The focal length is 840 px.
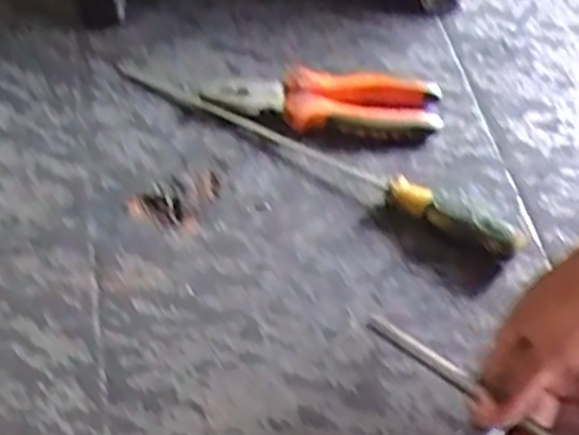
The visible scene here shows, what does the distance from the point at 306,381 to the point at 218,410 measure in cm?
5.6

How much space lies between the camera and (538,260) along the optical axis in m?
0.556

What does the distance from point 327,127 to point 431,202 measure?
97mm

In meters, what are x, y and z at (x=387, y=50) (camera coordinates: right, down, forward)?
(0.077, -0.132, 0.667)

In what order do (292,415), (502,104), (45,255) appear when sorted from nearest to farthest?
(292,415) < (45,255) < (502,104)

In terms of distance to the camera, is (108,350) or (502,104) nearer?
(108,350)

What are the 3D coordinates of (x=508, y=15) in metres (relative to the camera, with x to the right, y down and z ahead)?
(0.181, -0.166, 0.691)

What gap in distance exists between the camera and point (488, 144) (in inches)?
24.22

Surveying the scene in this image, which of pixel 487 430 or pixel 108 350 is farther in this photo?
pixel 108 350

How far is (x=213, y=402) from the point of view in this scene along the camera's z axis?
1.657ft

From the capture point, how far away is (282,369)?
51.5 cm

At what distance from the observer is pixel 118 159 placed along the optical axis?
2.020 feet

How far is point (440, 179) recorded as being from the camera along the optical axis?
595mm

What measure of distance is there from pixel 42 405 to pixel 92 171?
177mm

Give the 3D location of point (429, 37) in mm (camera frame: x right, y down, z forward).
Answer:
(112, -144, 673)

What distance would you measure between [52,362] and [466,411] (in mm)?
254

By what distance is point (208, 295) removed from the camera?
1.802ft

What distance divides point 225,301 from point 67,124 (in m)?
0.191

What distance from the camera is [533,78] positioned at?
0.651m

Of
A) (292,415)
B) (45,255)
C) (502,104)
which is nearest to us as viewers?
(292,415)

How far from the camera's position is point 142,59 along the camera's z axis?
658 millimetres

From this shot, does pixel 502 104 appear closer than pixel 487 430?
No

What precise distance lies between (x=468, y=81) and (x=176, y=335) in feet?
0.981
